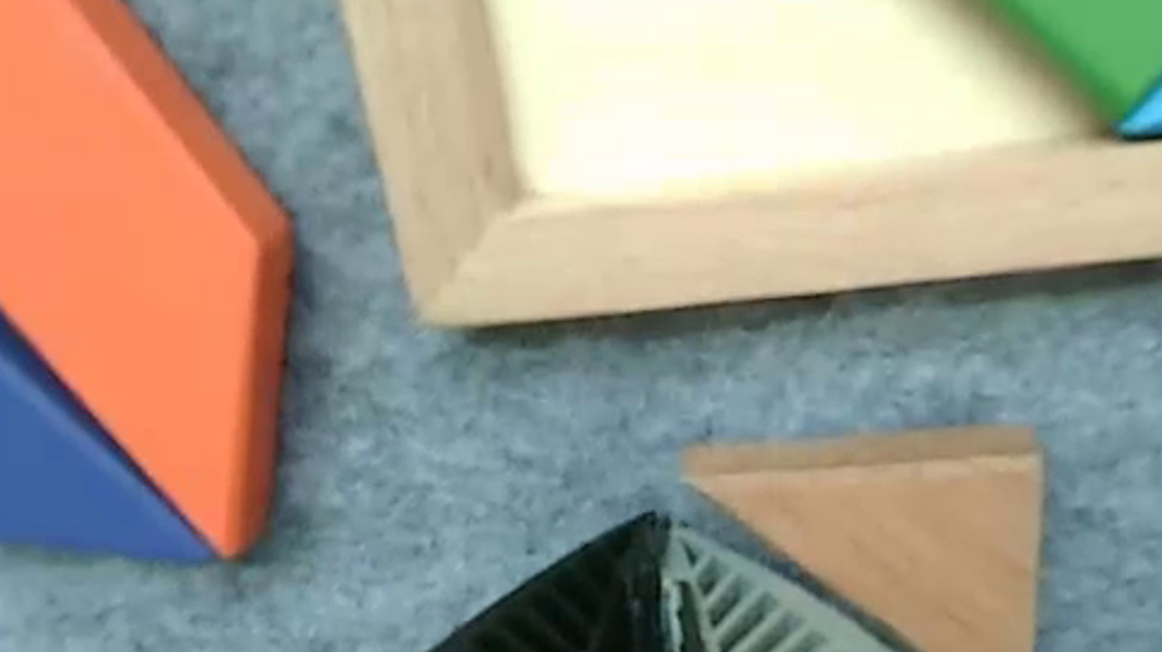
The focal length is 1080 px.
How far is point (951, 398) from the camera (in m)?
0.110
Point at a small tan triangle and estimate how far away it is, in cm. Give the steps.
Location: (905, 535)
Edge pixels: (847, 600), (973, 427)
Size in the image = sqrt((973 - 847)^2 + (600 - 427)^2) = 214 px
Physical size ≈ 2.2 cm
Distance from the camera = focal length * physical size / size in the image = 1080 * 2.2 / 214 = 11.1 cm
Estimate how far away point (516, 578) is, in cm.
11.8
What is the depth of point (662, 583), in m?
0.117
